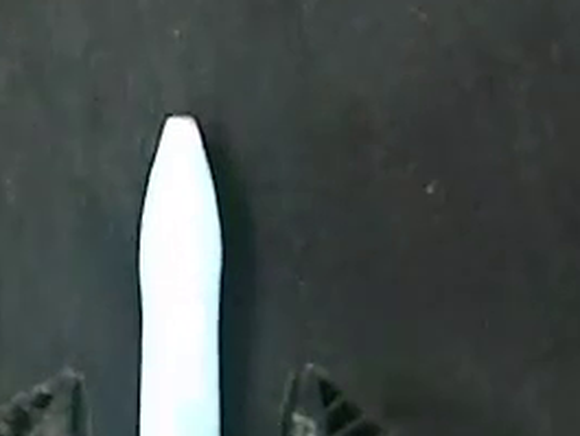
In this image, is the black table at 567,90 over 60 millimeters away from the camera?
Yep.
Range to pixel 386,266? Report lengths in mm.
141 millimeters.
Give the 3D distance separating the pale-blue plastic pen at 178,266 and pixel 174,226. Report lengths in mm.
5 millimeters.
Depth estimate for the pale-blue plastic pen at 178,266, please. Report lengths in mm.
133 millimeters.
Based on this photo, what's the distance between the black table at 567,90 and pixel 171,132? Report lengths in mm.
53 millimeters.
Depth estimate for pixel 171,132, please. Report lengths in mm.
136 millimeters.
In this picture, how far from the camera is pixel 451,228? Report lengths in mm.
140 millimeters.
